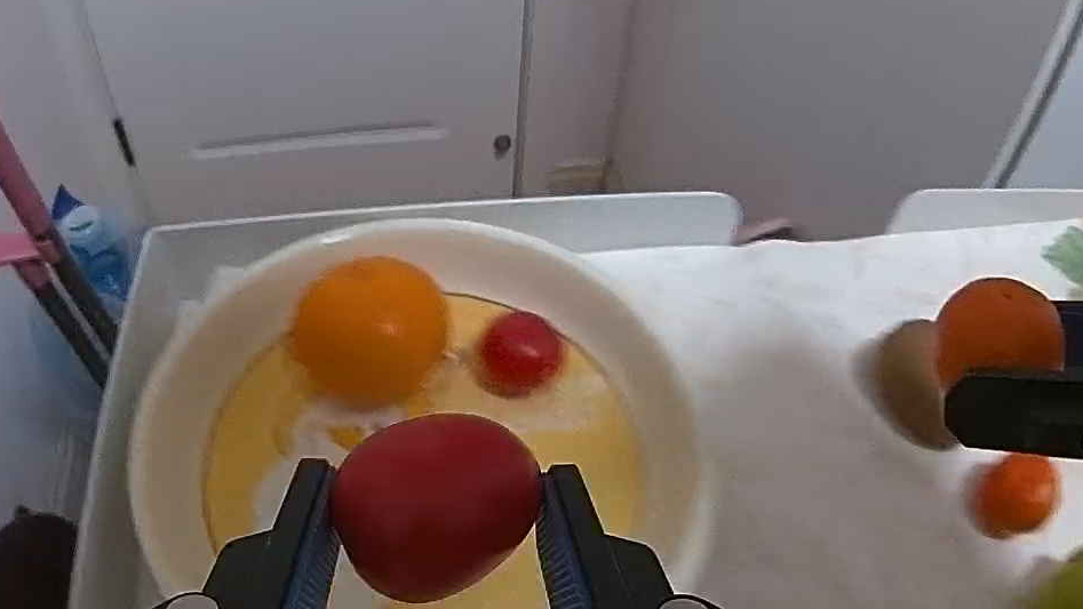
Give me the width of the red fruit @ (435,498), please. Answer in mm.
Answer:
34
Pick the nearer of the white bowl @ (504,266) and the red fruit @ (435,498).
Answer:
red fruit
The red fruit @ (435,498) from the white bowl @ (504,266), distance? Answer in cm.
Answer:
19.0
